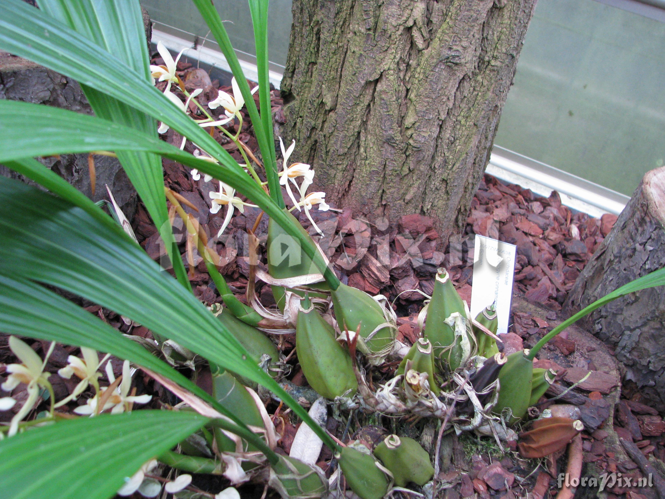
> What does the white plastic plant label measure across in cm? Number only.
3.6
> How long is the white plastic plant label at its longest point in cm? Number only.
9.0
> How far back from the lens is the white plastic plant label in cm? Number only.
49.4
